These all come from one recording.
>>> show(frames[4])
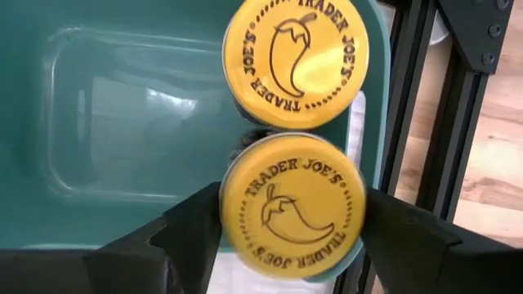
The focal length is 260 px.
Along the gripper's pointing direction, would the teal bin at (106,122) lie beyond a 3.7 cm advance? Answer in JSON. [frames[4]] {"value": true}
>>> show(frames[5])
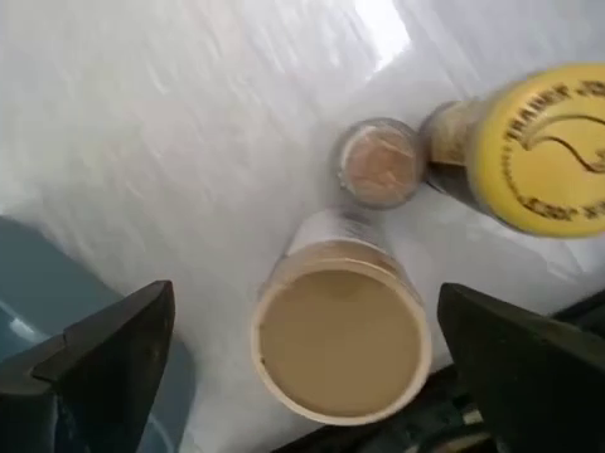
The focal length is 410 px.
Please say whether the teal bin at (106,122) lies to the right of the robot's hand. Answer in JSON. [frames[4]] {"value": false}
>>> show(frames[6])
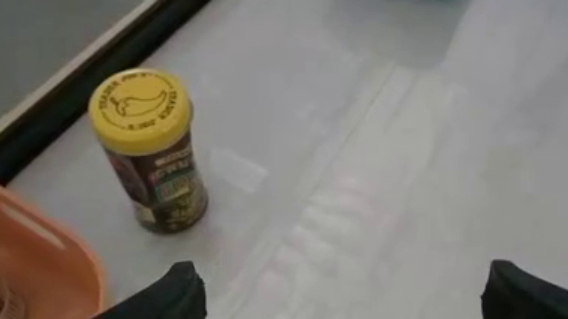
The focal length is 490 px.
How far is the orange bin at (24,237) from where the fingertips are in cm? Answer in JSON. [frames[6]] {"value_cm": 24.0}
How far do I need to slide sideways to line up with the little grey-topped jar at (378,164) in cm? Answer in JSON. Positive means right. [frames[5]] {"right_cm": 3.4}
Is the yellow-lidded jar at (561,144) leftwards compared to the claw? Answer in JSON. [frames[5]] {"value": false}
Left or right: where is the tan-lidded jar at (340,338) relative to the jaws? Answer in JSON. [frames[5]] {"value": "right"}
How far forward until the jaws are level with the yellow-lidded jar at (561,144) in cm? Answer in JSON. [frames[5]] {"value_cm": 1.6}
